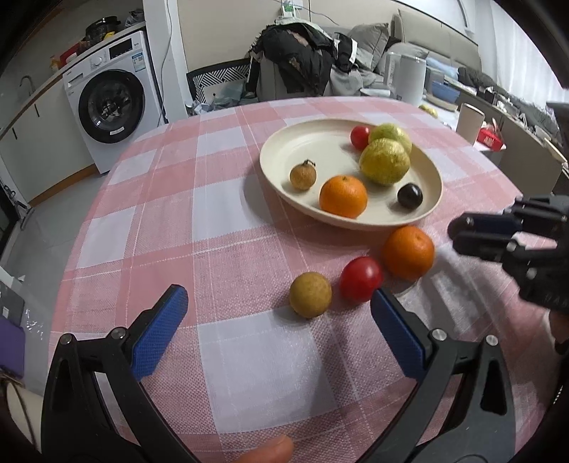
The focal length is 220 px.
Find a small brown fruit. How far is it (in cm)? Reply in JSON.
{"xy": [310, 294], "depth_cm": 13.9}
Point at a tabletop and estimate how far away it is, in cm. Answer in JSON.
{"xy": [248, 373], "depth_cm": 12.7}
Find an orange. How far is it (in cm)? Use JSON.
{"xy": [408, 252], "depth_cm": 14.8}
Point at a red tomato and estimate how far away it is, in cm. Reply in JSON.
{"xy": [360, 279], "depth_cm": 14.4}
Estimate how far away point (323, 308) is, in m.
0.140
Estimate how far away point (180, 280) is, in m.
0.180
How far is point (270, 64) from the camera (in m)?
1.151
